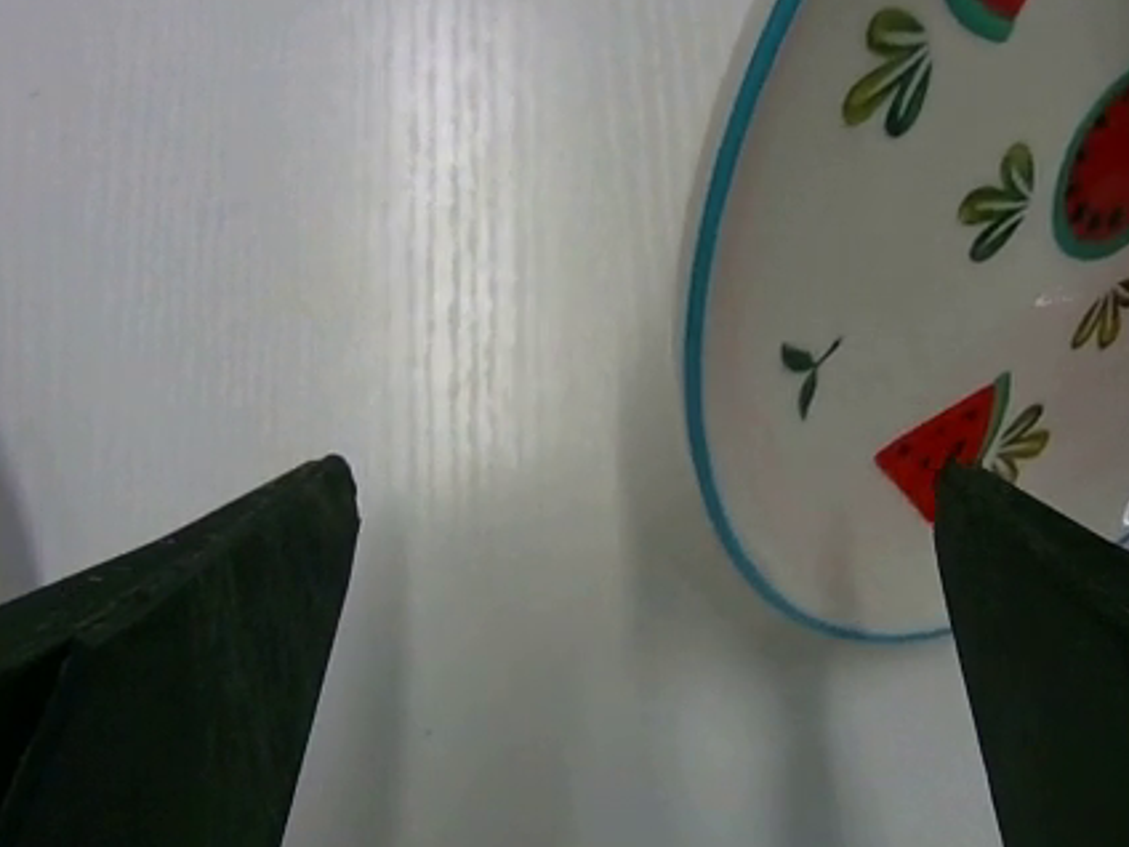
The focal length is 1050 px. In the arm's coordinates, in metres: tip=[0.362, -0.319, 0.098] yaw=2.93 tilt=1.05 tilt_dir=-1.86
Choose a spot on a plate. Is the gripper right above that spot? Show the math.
Plate: at (1125, 27)
Where the gripper would land: (608, 513)
Error right in the image ~ 0.082 m
Error up in the image ~ 0.077 m
Image right, in the arm's axes = (cos(yaw), sin(yaw)) = (cos(2.93), sin(2.93)) = (-0.978, 0.210)
Image up, in the arm's axes = (-sin(yaw), cos(yaw)) = (-0.210, -0.978)
Move = error right * image right + error up * image up = 0.082 * (-0.978, 0.210) + 0.077 * (-0.210, -0.978) = (-0.096, -0.058) m
Target = tip + move = (0.362, -0.319) + (-0.096, -0.058) = (0.266, -0.377) m
Distance to move = sqrt((-0.096)**2 + (-0.058)**2) = 0.112 m
Lined up (within 0.02 m)? 0.112 >= 0.02, so no
